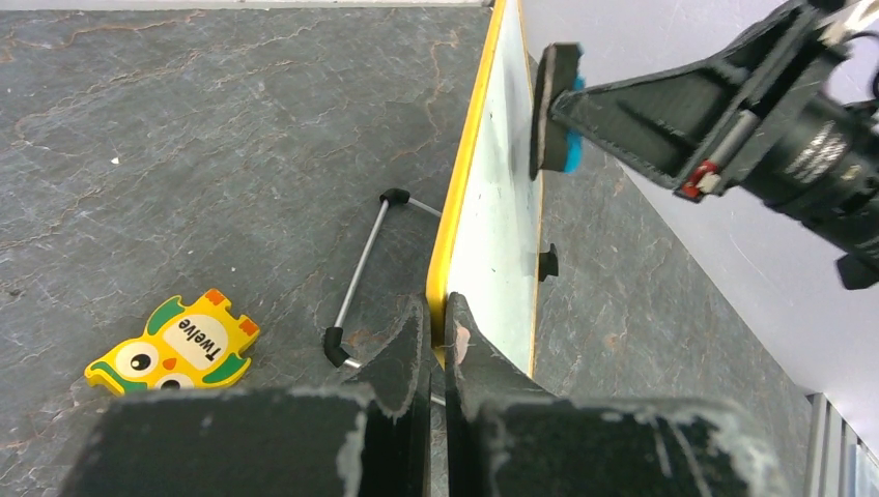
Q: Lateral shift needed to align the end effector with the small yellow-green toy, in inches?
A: 5 to the left
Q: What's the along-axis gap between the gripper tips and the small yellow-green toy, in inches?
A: 1
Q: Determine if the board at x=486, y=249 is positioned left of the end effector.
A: No.
